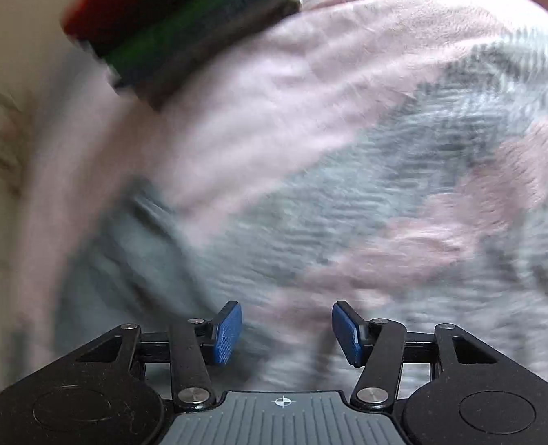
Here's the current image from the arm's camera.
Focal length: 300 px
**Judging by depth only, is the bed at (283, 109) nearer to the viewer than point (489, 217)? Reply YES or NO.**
NO

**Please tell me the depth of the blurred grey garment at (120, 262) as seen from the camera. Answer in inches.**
13.6in, roughly.

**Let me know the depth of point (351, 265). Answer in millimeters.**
173mm, roughly.

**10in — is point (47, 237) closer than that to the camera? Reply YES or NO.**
NO

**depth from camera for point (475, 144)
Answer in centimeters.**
14.8cm from the camera.

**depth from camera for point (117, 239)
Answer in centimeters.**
37.3cm or so.

